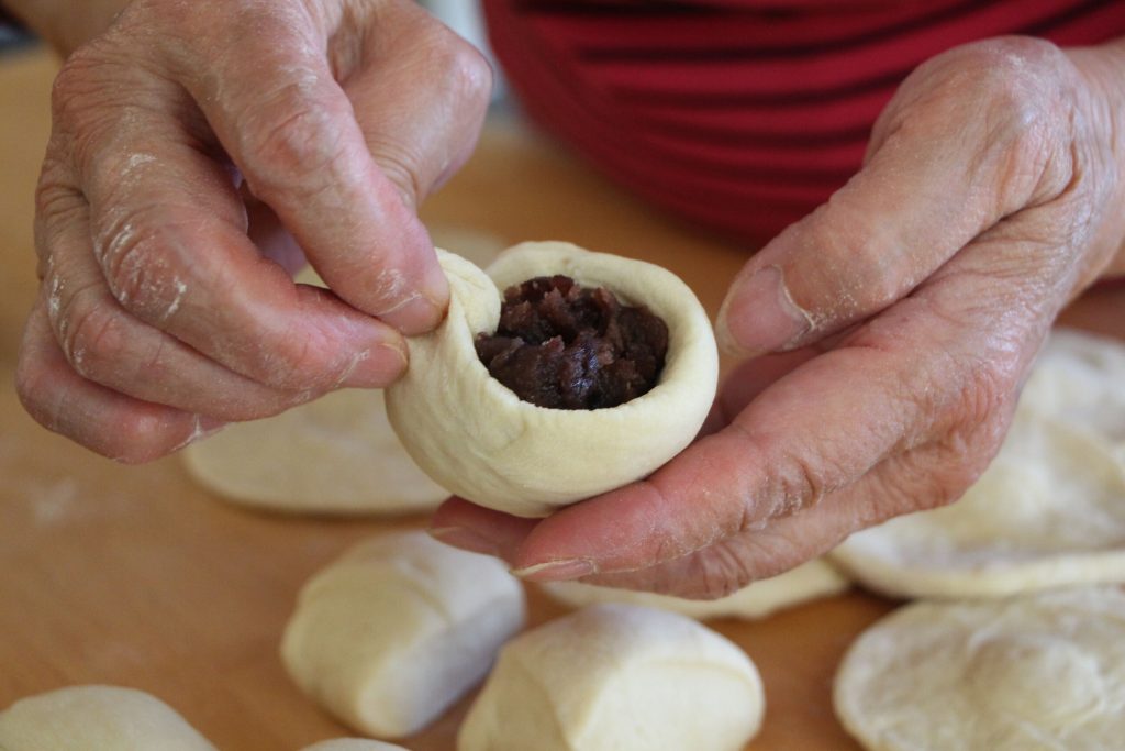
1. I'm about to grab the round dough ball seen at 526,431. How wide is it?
about 6.1cm
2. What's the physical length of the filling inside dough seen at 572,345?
about 3.5cm
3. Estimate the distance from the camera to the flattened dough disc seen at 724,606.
about 40.3cm
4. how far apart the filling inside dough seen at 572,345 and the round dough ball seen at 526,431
about 2.0cm
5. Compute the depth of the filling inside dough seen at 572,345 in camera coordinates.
about 31.6cm
